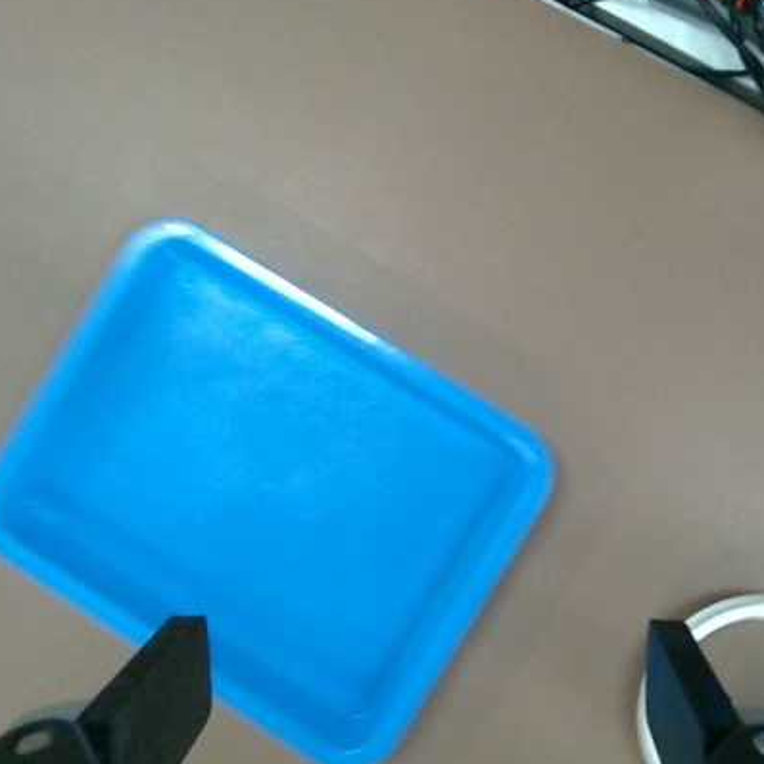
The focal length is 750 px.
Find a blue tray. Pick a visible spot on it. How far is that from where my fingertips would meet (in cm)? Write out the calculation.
Where the fingertips would meet: at (427, 660), depth ≈ 16.4 cm
Blue tray: at (227, 455), depth ≈ 52.9 cm
Forward = object depth − fingertip depth = 52.9 − 16.4 = 36.5 cm
Right of the fingertips ≈ -16.6 cm
Down from the fingertips ≈ -0.7 cm
Straight-line distance = √(forward² + right² + down²) = √(36.5² + (-16.6)² + (-0.7)²) = 40.1 cm
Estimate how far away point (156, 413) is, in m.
0.531
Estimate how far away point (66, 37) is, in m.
0.541
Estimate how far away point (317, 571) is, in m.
0.525
